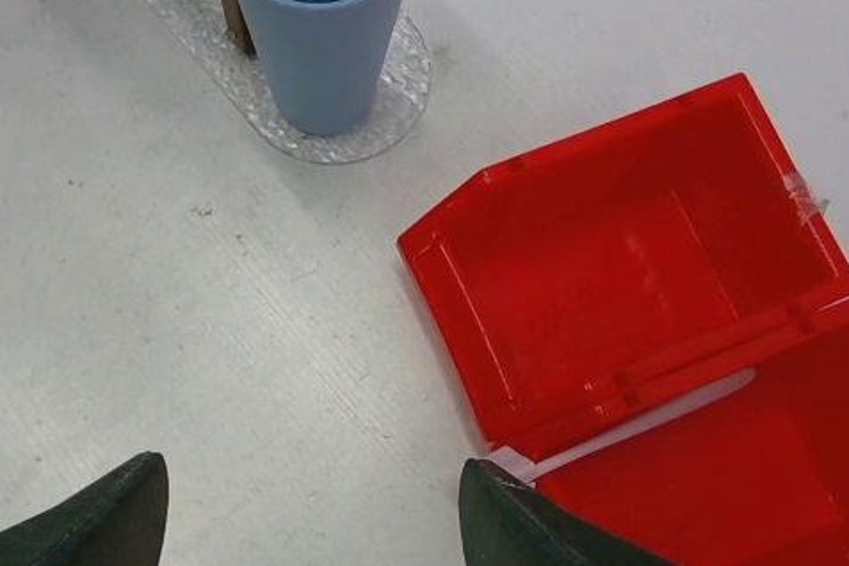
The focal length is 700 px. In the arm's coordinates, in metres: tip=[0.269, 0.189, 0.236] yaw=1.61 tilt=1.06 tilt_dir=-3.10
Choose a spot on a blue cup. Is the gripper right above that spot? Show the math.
Blue cup: at (321, 16)
Spot straight below the gripper: (321, 504)
Gap right in the image ≈ 0.001 m
Gap up in the image ≈ 0.197 m
Image right, in the arm's axes = (cos(yaw), sin(yaw)) = (cos(1.61), sin(1.61)) = (-0.039, 0.999)
Image up, in the arm's axes = (-sin(yaw), cos(yaw)) = (-0.999, -0.039)
Move = gap right * image right + gap up * image up = 0.001 * (-0.039, 0.999) + 0.197 * (-0.999, -0.039) = (-0.197, -0.007) m
Target = tip + move = (0.269, 0.189) + (-0.197, -0.007) = (0.072, 0.182) m
Length of the move = sqrt((-0.197)^2 + (-0.007)^2) = 0.197 m
Lined up (within 0.02 m)? 0.197 >= 0.02, so no
